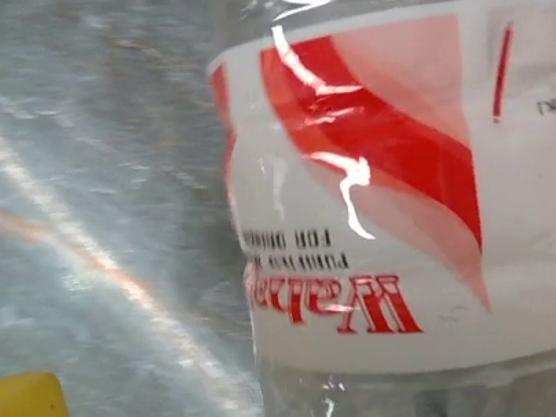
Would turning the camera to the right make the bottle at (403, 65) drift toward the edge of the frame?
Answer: no
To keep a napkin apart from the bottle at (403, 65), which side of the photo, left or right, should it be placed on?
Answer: left
